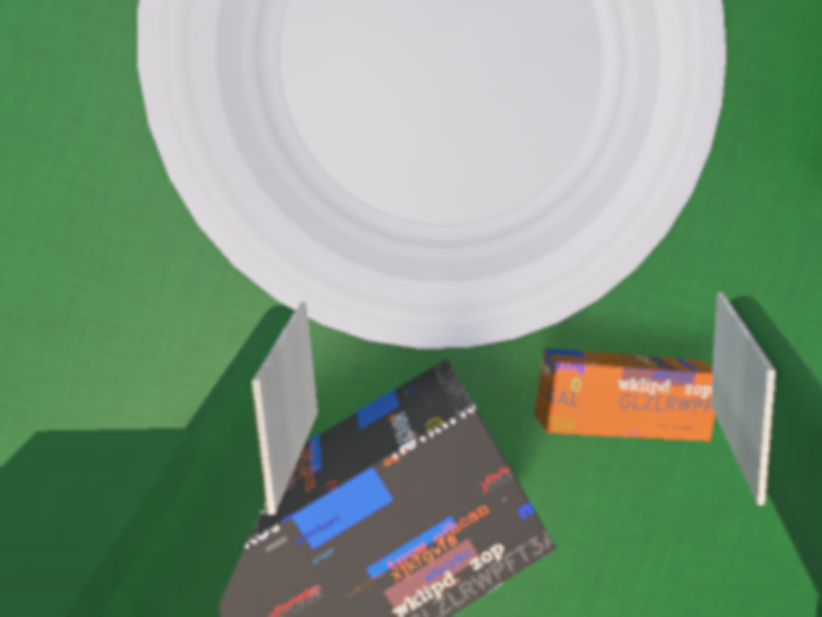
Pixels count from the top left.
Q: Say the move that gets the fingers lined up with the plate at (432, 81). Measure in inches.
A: 1.2 inches left; 0.5 inches up.
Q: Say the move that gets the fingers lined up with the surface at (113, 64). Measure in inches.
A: 5.9 inches left; 0.8 inches up.
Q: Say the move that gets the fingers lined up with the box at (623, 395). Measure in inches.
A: 2.0 inches right; 4.8 inches down.
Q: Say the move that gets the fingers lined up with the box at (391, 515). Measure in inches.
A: 1.7 inches left; 5.4 inches down.
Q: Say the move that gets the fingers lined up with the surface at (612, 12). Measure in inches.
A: 1.7 inches right; 1.5 inches up.
